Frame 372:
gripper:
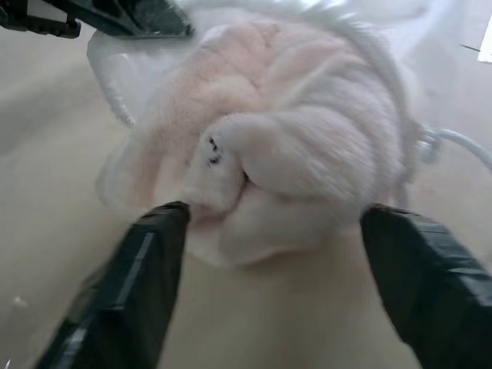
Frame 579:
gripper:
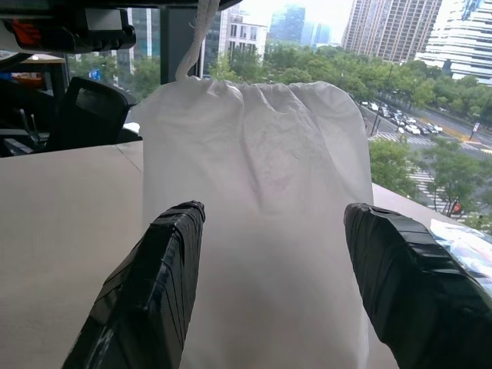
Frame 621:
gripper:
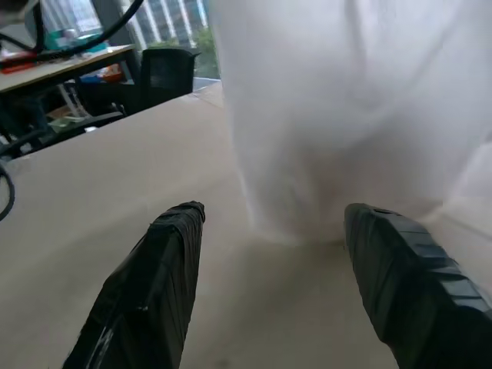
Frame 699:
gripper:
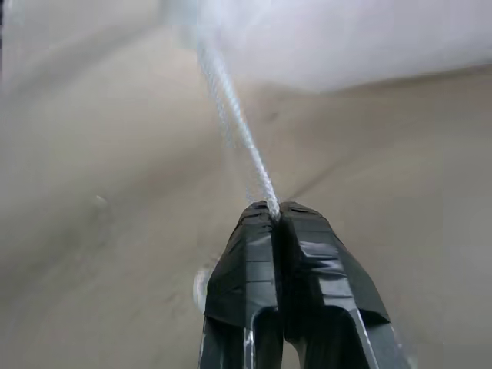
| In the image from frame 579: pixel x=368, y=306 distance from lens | 78 millimeters. |
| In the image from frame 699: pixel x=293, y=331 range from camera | 66 millimeters. |
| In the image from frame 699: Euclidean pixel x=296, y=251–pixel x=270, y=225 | 13 millimeters. |
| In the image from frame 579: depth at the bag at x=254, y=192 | 161 millimeters. |
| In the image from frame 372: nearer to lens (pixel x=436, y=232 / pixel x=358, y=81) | Pixel x=436, y=232. |
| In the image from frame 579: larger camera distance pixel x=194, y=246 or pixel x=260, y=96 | Pixel x=260, y=96. |
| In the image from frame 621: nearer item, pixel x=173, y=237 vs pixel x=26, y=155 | Pixel x=173, y=237. |
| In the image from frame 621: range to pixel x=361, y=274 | 83 millimeters. |
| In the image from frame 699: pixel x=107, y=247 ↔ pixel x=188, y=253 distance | 47 millimeters. |
